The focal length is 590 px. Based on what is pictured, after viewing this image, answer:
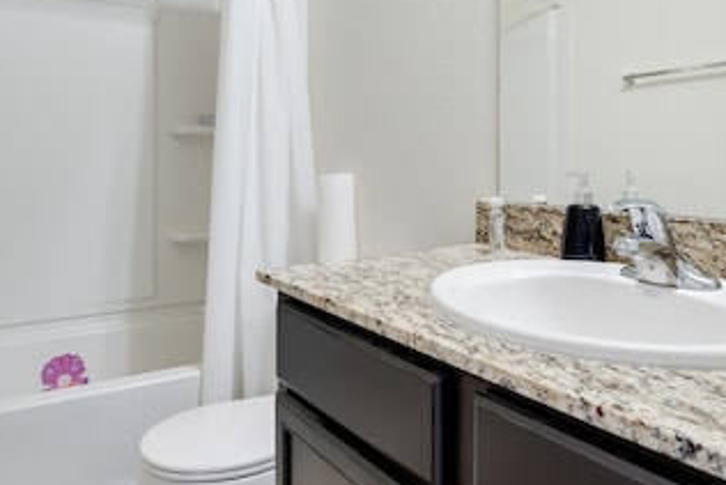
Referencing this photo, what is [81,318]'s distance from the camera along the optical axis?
8.14 feet

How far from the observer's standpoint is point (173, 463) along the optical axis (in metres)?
1.39

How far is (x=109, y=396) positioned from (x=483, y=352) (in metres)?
1.47

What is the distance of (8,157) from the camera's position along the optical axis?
2.28 meters

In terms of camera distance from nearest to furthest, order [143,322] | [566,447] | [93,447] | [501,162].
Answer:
[566,447] < [501,162] < [93,447] < [143,322]

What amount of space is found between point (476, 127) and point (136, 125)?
5.45 feet

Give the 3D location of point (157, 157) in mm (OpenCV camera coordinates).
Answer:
(-886, -379, 2581)

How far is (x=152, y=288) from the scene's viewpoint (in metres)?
2.61

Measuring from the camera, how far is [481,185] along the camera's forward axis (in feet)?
4.77

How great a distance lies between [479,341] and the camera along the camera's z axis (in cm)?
71

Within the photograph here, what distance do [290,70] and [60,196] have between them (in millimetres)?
1131

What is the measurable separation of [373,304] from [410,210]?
84 cm

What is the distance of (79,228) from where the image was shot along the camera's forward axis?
8.05 feet

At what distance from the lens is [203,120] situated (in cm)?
265

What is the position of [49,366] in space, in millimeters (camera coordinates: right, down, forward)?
(-1197, 461, 2384)

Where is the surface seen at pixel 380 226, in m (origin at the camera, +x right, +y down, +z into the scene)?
(0.06, -0.06, 1.81)

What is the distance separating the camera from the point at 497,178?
1.40 metres

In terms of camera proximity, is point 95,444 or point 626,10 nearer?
point 626,10

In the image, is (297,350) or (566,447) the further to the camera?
(297,350)

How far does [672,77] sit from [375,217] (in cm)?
96

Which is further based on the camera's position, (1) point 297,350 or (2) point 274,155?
(2) point 274,155

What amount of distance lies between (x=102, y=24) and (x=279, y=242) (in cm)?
126

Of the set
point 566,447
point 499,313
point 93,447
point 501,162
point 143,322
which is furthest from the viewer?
point 143,322
